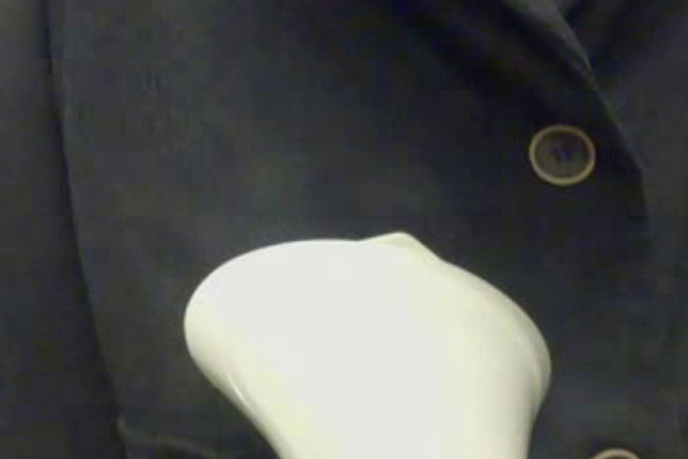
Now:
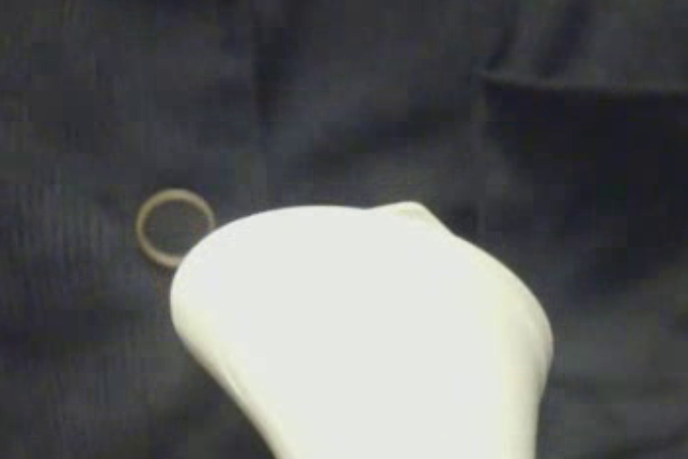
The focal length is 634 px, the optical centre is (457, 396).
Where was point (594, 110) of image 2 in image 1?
out of view
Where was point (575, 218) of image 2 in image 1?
out of view
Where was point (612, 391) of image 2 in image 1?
out of view
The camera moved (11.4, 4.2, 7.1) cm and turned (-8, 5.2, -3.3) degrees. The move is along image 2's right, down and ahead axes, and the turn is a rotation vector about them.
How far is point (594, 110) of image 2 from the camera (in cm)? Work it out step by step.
Same point in image 1: out of view, so can't triangulate
Estimated depth: about 15.9 cm
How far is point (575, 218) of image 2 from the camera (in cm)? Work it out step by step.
Same point in image 1: out of view, so can't triangulate
Estimated depth: about 17.0 cm
